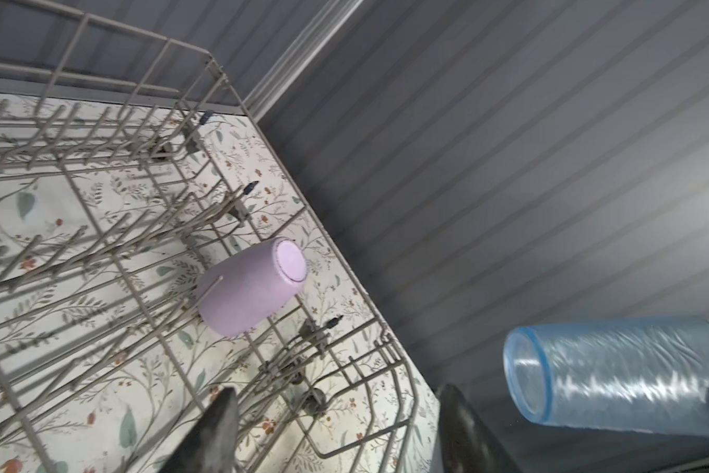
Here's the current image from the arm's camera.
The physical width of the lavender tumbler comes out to 68 mm.
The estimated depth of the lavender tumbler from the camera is 342 mm.
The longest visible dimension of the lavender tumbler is 123 mm.
